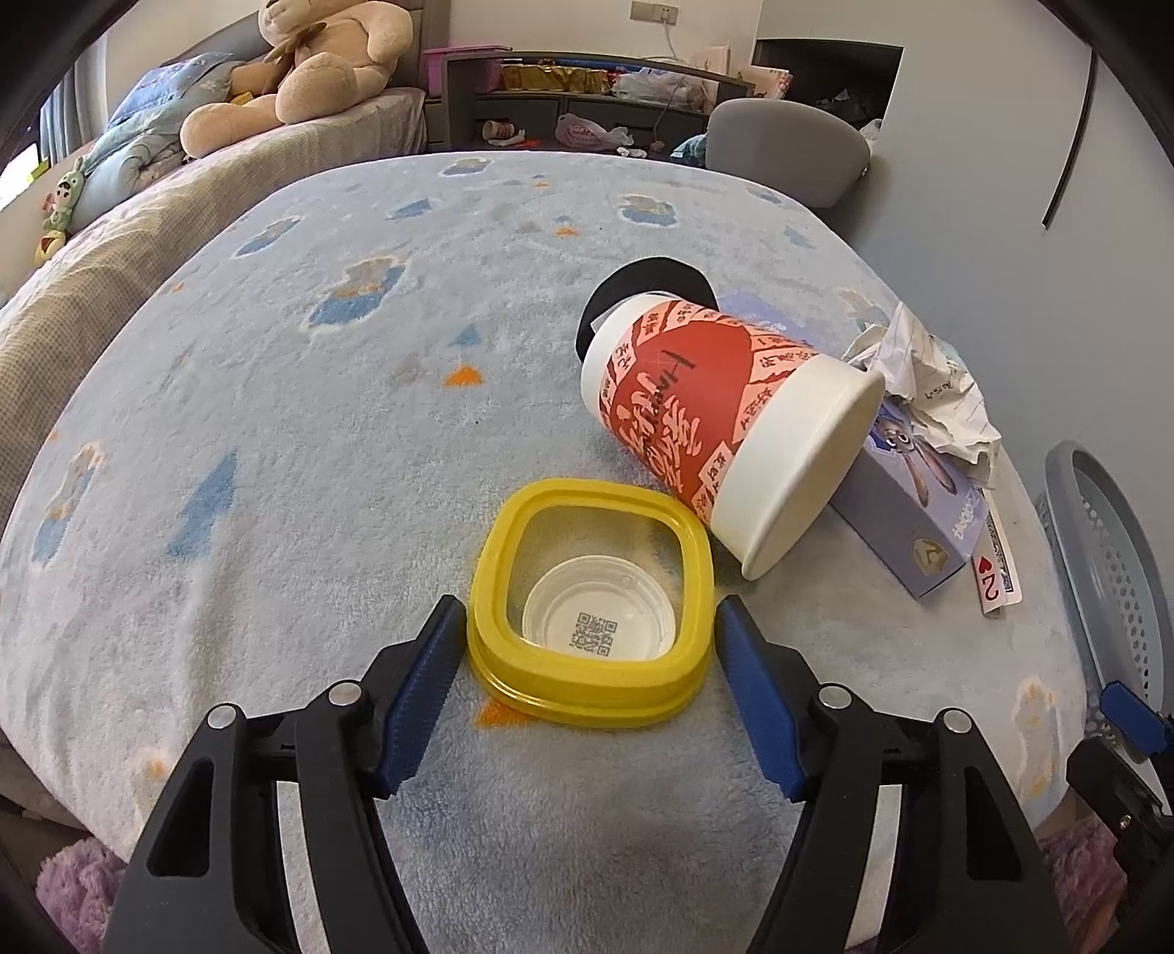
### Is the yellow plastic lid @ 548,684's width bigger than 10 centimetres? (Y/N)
N

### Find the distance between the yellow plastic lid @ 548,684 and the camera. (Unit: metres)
roughly 0.101 metres

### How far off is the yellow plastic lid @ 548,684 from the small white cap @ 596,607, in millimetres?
roughly 30 millimetres

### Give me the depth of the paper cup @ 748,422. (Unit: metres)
roughly 0.100 metres

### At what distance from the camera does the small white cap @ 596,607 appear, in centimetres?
roughly 12.4 centimetres

